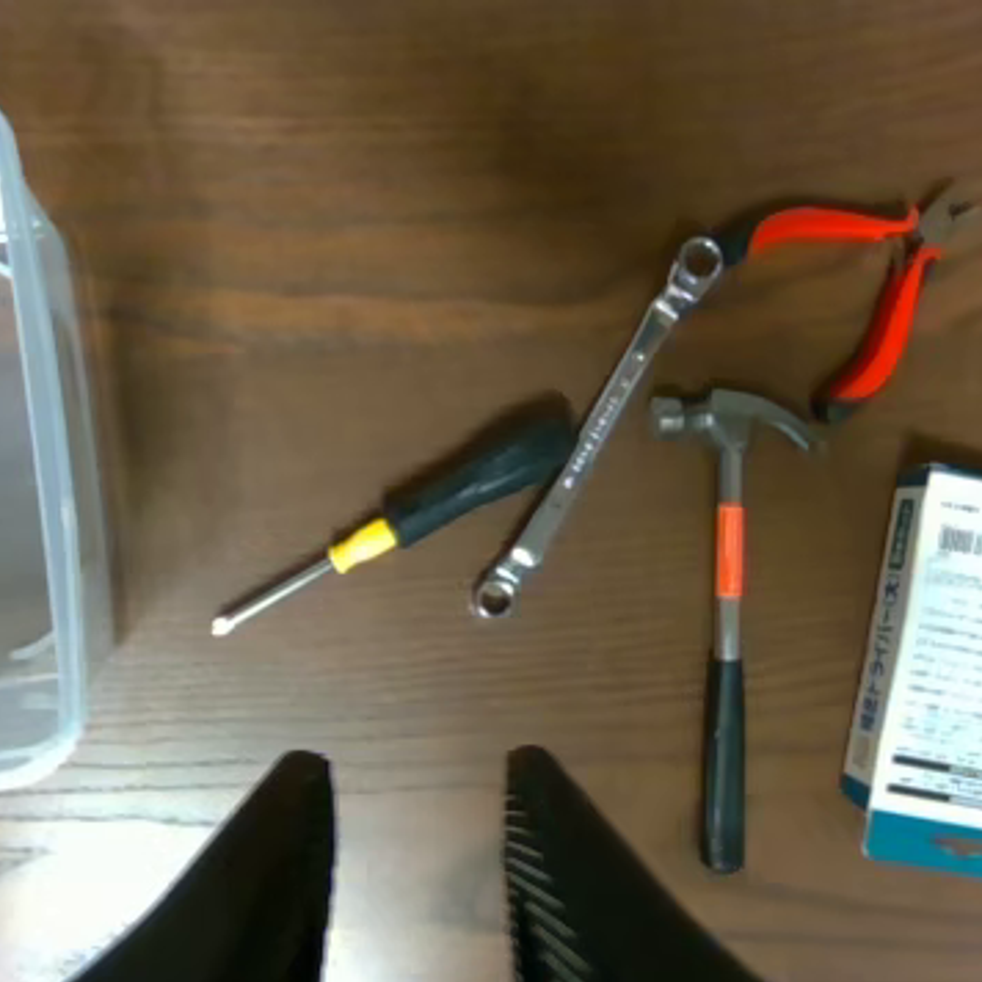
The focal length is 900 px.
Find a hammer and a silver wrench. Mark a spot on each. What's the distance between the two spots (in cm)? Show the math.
Hammer: pixel (726, 412), depth ≈ 33.9 cm
Silver wrench: pixel (696, 271), depth ≈ 34.4 cm
Offset across the image ≈ 5.5 cm
Depth offset = 34.4 - 33.9 = 0.5 cm
Straight-line distance = sqrt(offset across the image^2 + depth offset^2) = sqrt(5.5^2 + 0.5^2) = 5.5 cm
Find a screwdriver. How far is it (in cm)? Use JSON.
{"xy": [517, 453], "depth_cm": 32.5}
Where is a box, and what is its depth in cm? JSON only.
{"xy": [977, 649], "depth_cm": 33.6}
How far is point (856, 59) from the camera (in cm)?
35.5
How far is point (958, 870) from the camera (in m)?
0.333
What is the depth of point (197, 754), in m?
0.328
